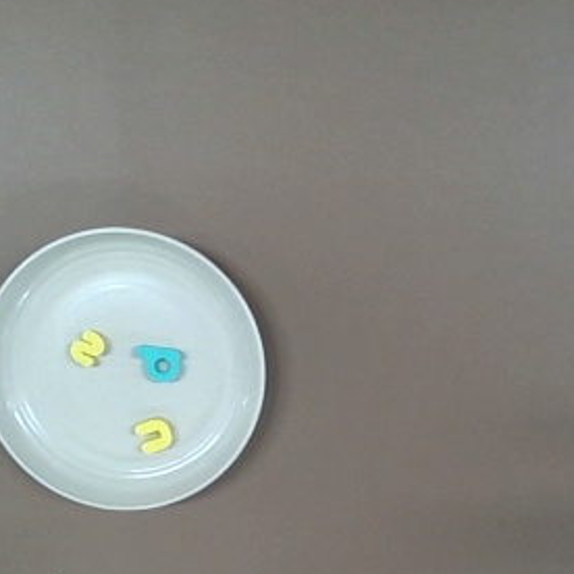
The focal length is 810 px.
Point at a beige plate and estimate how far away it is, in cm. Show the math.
Position in the image: (40, 425)
Edge pixels: (122, 229), (122, 510)
Apparent span = 510 - 229 = 281 px
Actual span ≈ 19.9 cm
Distance = focal length × actual span / apparent span = 810 × 19.9 / 281 = 57.4 cm
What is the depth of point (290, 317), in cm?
57.1
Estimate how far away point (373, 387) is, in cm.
57.9
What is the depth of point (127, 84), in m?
0.542
